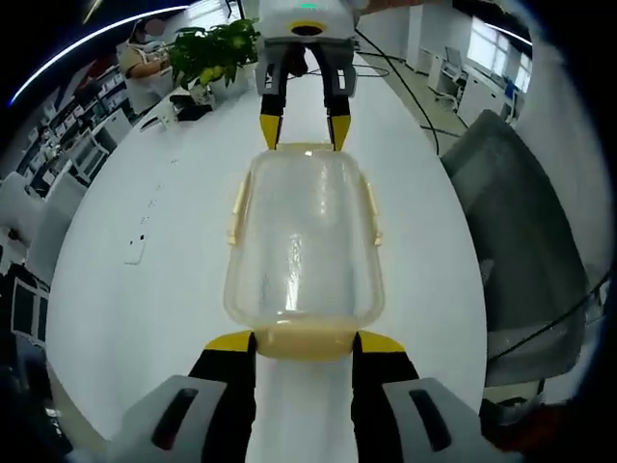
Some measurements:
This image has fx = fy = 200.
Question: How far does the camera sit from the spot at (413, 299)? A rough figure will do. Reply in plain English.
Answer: About 0.22m from the camera.

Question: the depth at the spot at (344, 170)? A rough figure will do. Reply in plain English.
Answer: Roughly 0.20m from the viewpoint.

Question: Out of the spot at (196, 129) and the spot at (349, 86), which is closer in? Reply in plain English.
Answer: Going with the spot at (349, 86).

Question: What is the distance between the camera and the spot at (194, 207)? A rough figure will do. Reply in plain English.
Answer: Roughly 0.32m from the viewpoint.

